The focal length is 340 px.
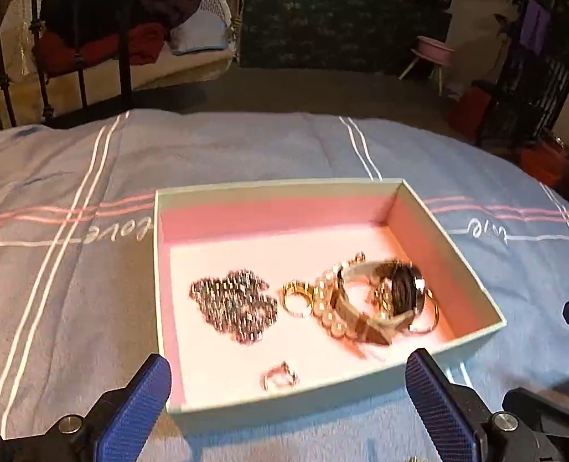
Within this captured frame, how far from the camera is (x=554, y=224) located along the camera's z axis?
14.08 inches

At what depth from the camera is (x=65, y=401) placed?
15.3 cm

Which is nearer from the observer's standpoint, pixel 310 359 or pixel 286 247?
pixel 310 359

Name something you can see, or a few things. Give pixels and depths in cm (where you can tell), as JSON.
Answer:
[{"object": "pearl strand", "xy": [328, 310]}, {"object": "open box", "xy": [173, 310]}, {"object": "small ring", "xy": [281, 377]}, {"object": "bedspread", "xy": [13, 233], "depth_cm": 25.4}, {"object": "grey chain", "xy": [234, 305]}]

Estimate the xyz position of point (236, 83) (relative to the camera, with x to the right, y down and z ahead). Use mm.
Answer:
(-300, -935, 1992)

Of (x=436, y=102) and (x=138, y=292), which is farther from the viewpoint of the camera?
(x=436, y=102)

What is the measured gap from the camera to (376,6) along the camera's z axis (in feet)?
7.19

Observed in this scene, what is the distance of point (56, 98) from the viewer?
1036mm

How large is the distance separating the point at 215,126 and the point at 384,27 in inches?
102.50

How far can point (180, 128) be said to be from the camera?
0.40 meters

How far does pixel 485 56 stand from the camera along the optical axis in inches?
88.38

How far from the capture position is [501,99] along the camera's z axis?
160.3 cm

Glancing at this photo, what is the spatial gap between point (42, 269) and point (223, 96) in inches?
69.14

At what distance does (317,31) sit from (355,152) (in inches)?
89.85

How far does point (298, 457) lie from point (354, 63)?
2796 mm

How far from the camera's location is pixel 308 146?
0.39 meters

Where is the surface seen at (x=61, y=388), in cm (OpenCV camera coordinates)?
(-13.9, 9.3, 16.0)

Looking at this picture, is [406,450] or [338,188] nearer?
[406,450]
